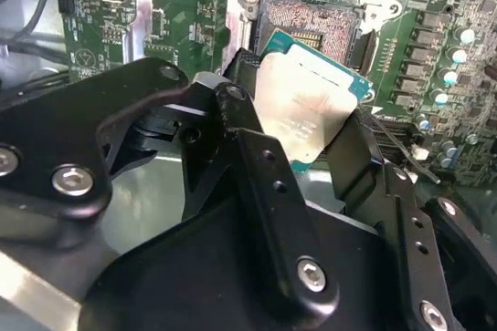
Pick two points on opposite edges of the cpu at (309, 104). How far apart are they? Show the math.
Physical span ~ 4.5 cm
Edge pixels: (259, 61), (339, 130)
Apparent span = sqrt((339 - 259)**2 + (130 - 61)**2) = 106 px
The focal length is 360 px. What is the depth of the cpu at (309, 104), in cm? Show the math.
Distance from the camera = focal length * physical span / apparent span = 360 * 4.5 / 106 = 15.3 cm
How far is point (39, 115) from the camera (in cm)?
7.3
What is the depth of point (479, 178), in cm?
27.0
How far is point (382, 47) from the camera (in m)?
0.220
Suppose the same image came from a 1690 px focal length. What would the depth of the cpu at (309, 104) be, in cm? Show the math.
Distance from the camera = focal length * physical span / apparent span = 1690 * 4.5 / 106 = 71.7 cm
